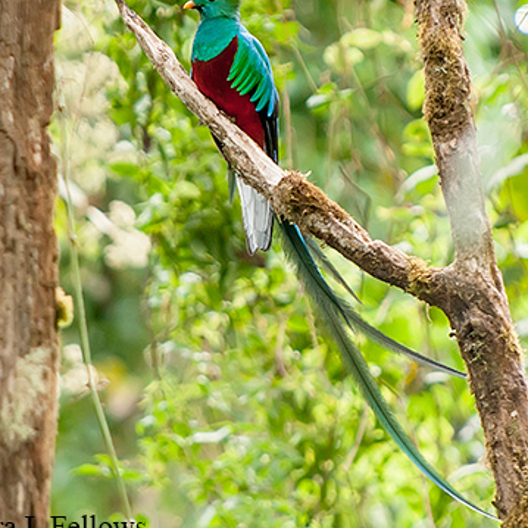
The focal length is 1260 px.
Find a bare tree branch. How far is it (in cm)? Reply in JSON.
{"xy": [290, 184], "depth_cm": 149.4}
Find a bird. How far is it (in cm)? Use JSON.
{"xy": [255, 112], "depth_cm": 189.4}
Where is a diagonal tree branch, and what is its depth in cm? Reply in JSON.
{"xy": [416, 277], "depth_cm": 142.7}
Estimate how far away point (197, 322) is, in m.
2.181
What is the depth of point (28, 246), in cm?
130.7
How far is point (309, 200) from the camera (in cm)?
148.1
